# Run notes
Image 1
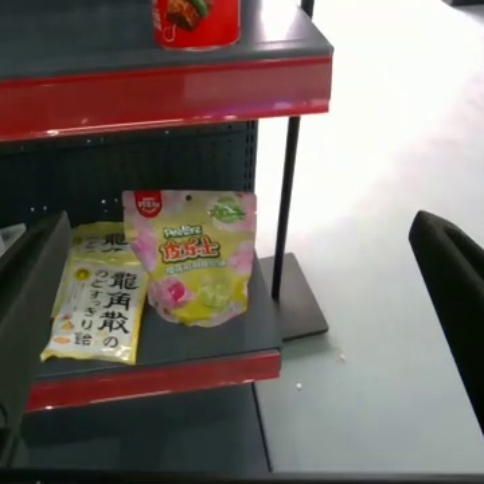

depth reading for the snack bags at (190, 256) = 58.8cm.
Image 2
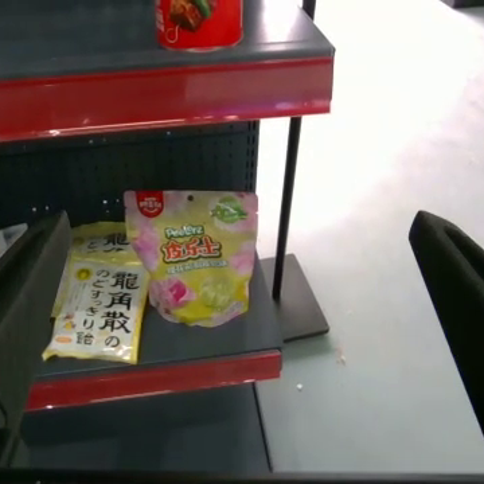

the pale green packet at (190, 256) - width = 15.4cm.
